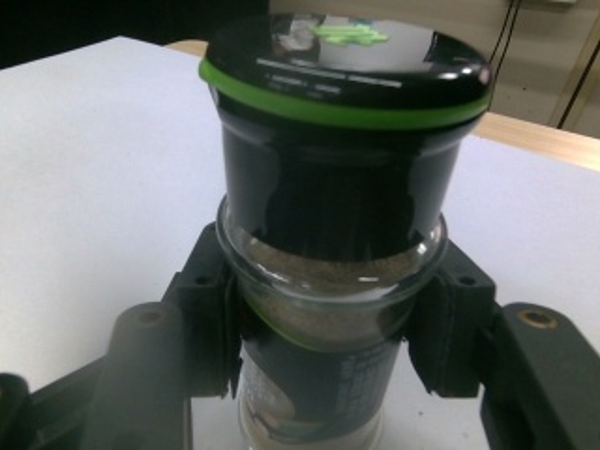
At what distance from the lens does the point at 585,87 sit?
113.0cm

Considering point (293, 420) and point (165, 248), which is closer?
point (293, 420)

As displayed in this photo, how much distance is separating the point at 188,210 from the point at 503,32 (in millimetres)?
1233

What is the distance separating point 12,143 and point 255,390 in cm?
26.4

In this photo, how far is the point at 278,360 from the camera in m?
0.071

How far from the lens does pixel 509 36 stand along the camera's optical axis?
1145 millimetres

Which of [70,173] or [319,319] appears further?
[70,173]

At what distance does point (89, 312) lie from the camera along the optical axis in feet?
0.510

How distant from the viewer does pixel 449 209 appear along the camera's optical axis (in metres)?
0.215

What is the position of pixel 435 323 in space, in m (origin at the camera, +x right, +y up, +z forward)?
(0.025, -0.018, 0.075)

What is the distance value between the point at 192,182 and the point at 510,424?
196 mm

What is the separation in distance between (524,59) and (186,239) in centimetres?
127.9

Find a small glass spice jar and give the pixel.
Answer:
[325,310]

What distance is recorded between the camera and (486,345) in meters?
0.069

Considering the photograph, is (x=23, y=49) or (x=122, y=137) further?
(x=23, y=49)

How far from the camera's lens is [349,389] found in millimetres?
75

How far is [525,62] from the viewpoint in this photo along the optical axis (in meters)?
1.166

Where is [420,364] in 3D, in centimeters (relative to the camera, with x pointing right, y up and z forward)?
(2.4, -2.8, 8.3)
